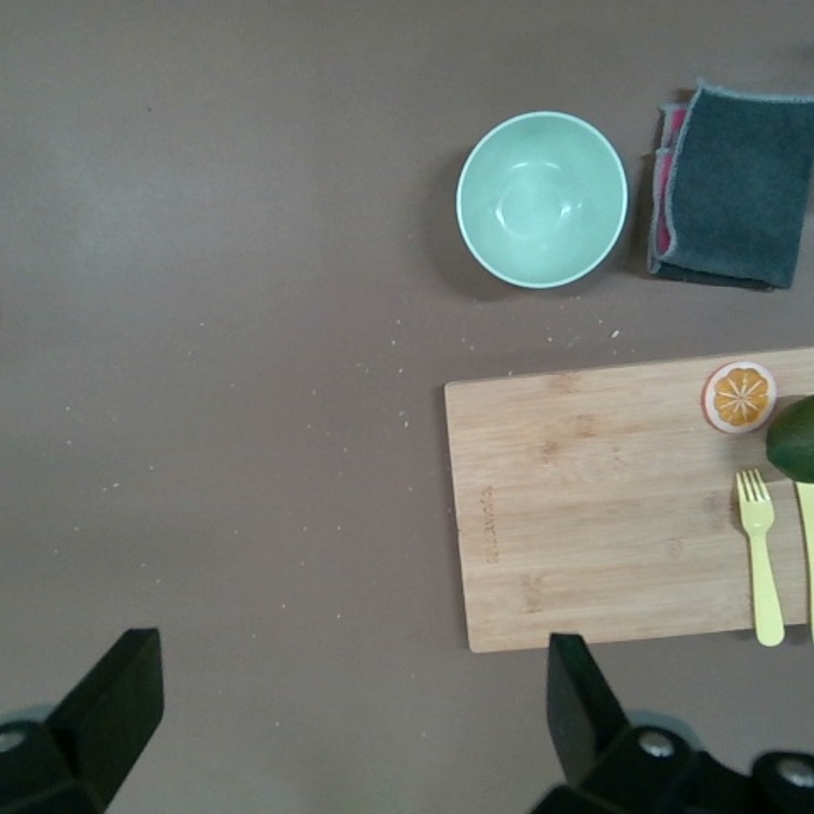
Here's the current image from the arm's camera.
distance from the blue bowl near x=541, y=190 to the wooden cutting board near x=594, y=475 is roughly 9.1 inches
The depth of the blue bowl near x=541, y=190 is 19.6 inches.
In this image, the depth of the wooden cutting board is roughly 21.2 inches.
